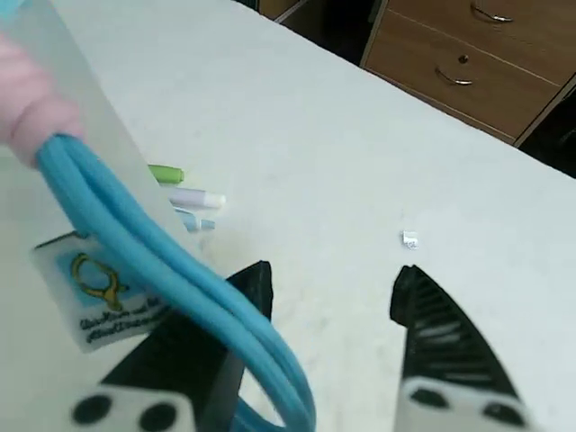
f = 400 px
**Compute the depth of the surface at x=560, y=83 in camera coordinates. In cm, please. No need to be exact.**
107 centimetres or so.

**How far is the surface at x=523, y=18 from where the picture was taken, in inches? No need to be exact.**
It's about 40 inches away.

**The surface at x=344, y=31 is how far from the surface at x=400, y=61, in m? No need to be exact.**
Roughly 0.61 metres.

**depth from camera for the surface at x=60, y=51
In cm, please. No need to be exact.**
The depth is 37 centimetres.

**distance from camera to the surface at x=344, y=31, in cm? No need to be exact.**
Around 175 centimetres.

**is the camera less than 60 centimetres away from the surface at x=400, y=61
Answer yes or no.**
No

